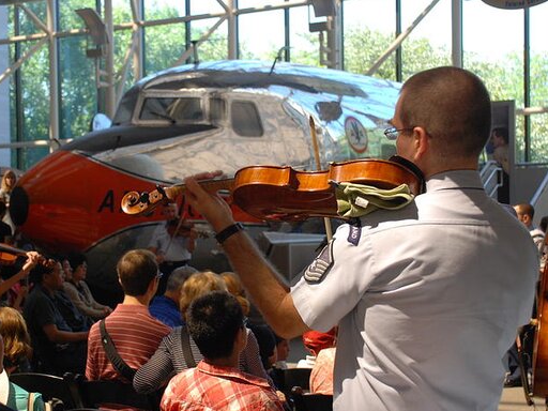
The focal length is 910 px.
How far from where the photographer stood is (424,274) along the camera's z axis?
2.12 metres

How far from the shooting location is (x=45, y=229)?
9.10 metres

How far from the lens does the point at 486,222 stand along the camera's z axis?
2.23 meters

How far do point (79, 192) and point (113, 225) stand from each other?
0.48 m

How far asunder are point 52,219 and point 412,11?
12975 millimetres

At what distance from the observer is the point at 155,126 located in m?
9.77

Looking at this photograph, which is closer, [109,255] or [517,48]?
[109,255]

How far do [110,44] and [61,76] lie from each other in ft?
18.6

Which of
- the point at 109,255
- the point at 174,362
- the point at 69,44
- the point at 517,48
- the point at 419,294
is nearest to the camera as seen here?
the point at 419,294

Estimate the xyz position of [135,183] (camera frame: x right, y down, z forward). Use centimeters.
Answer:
(-139, -22, 912)

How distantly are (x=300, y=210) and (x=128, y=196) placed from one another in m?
0.83

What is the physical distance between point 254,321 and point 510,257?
24.4 ft

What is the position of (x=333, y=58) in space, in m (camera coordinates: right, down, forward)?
(1.02, -2.52, 15.63)

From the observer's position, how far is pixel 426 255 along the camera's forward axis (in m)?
2.13

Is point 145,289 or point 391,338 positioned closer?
point 391,338

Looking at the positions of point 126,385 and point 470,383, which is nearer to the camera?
point 470,383

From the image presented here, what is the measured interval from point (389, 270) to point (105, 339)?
9.11ft

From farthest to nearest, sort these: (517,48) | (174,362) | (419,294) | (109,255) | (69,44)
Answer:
(69,44)
(517,48)
(109,255)
(174,362)
(419,294)

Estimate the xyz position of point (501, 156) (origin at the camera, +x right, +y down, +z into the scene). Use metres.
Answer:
(3.28, -0.70, 13.26)

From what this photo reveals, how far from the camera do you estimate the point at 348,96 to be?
1087cm

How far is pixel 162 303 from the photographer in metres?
5.73

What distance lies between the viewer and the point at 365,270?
6.96 feet

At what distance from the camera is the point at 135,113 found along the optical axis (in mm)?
9950
